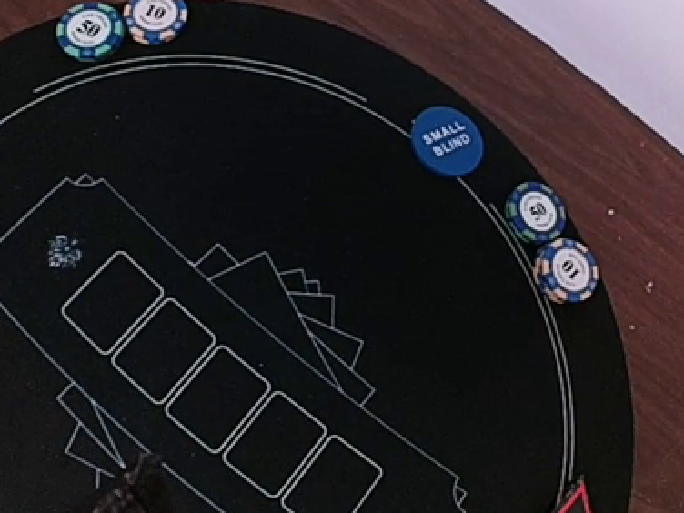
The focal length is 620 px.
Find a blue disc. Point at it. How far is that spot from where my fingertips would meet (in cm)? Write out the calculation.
Where the fingertips would meet: pixel (437, 502), depth: about 9.2 cm
Blue disc: pixel (444, 135), depth: about 38.8 cm
Forward = object depth - fingertip depth = 38.8 - 9.2 = 29.6 cm
Right of the fingertips: about 0.9 cm
Down from the fingertips: about -7.7 cm
Total distance = sqrt(forward^2 + right^2 + down^2) = sqrt(29.6^2 + 0.9^2 + (-7.7)^2) = 30.6 cm
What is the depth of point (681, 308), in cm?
40.5
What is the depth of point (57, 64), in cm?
31.3
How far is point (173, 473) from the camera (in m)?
0.250
